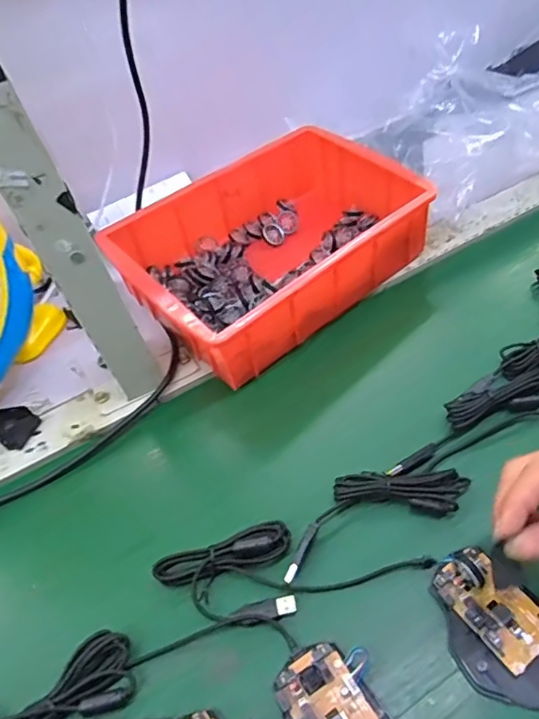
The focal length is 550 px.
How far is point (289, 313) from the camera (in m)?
0.538
